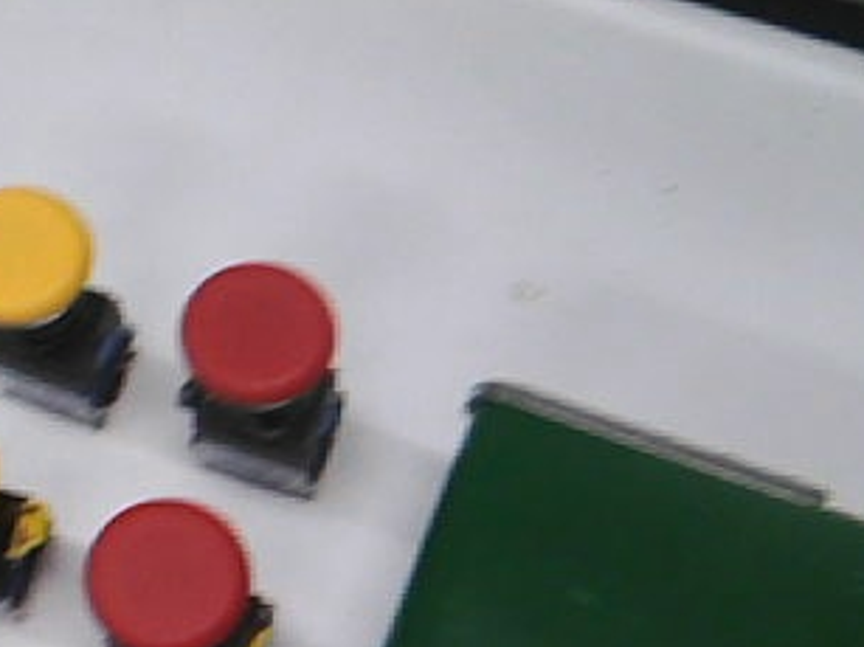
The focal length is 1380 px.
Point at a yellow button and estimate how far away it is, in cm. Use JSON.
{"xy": [18, 246], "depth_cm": 33.9}
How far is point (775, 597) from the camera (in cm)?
30.3
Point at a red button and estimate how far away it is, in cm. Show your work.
Pixel: (257, 330)
Endpoints: (181, 334), (333, 334)
Span in the image = 333 - 181 = 152 px
Real span ≈ 3.6 cm
Depth = focal length * real span / span in the image = 1380 * 3.6 / 152 = 32.7 cm
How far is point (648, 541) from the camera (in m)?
0.31
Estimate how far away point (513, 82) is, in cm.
43.2
